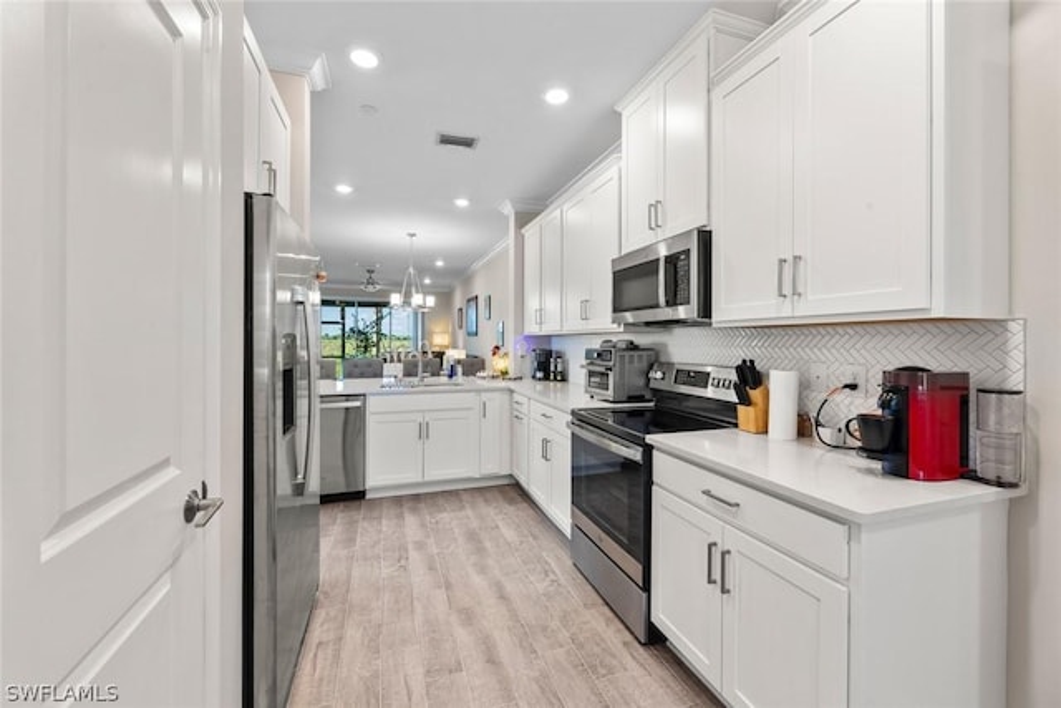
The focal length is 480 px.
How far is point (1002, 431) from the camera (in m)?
1.270
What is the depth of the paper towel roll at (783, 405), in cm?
185.0
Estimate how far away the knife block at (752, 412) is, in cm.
198.8
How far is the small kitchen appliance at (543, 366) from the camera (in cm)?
479.7
